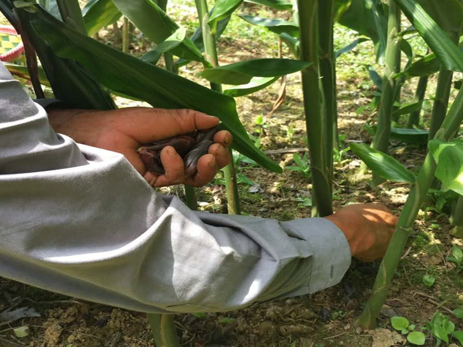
**Question:** Where along the depth axis is the shirt cuff, counting from the camera in centimeters? Reply in plain English.
**Answer:** About 99.1 centimetres.

